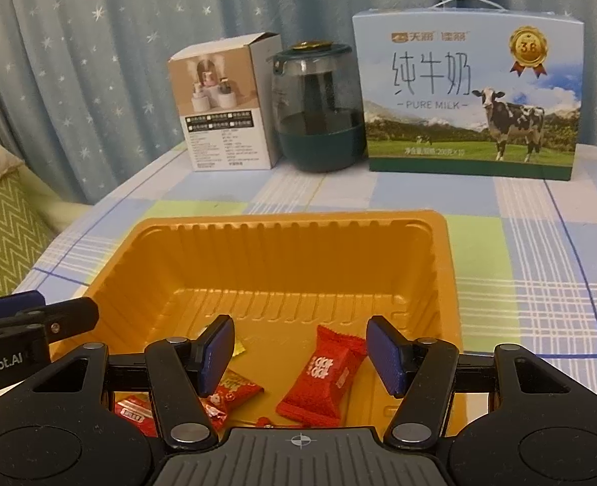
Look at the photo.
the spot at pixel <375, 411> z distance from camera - 8.8 inches
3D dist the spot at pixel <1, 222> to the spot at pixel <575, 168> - 50.9 inches
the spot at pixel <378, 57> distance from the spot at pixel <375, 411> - 14.2 inches
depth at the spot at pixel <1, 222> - 32.8 inches
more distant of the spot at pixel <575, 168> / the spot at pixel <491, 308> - the spot at pixel <575, 168>
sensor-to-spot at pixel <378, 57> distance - 15.3 inches
